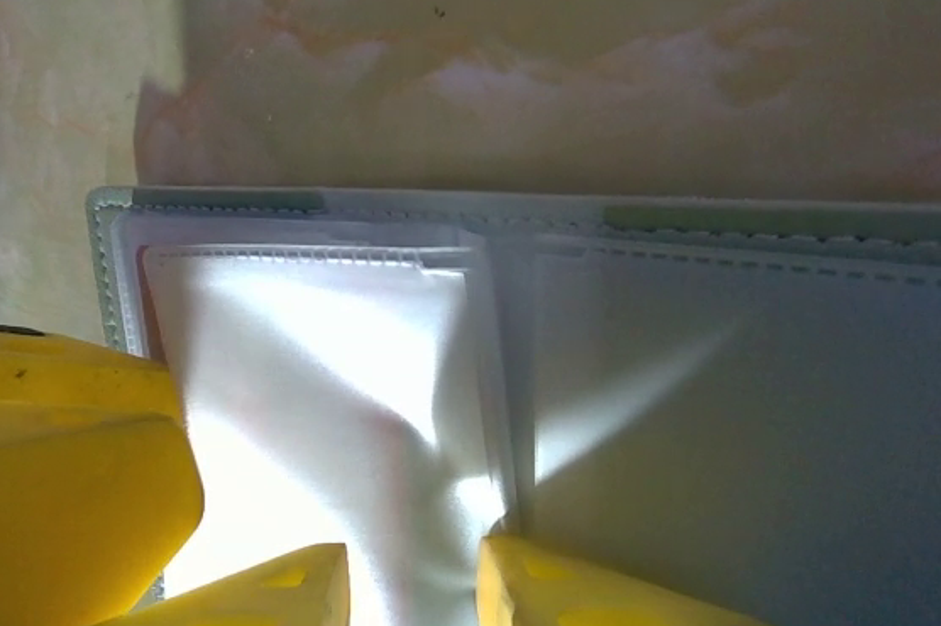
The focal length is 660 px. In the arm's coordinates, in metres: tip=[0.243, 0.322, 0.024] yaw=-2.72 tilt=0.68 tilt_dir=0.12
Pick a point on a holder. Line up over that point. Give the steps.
Holder: pixel (738, 398)
Where the gripper would land: (438, 554)
Gap right in the picture ≈ 0.038 m
Gap up in the picture ≈ 0.032 m
Picture right, in the arm's axes = (cos(yaw), sin(yaw)) = (cos(-2.72), sin(-2.72)) = (-0.912, -0.409)
Picture up, in the arm's axes = (-sin(yaw), cos(yaw)) = (0.409, -0.912)
Move = gap right * picture right + gap up * picture up = 0.038 * (-0.912, -0.409) + 0.032 * (0.409, -0.912) = (-0.022, -0.045) m
Target = tip + move = (0.243, 0.322) + (-0.022, -0.045) = (0.221, 0.277) m
Length of the move = sqrt((-0.022)^2 + (-0.045)^2) = 0.050 m
Lined up already (within 0.02 m)? 0.050 >= 0.02, so no
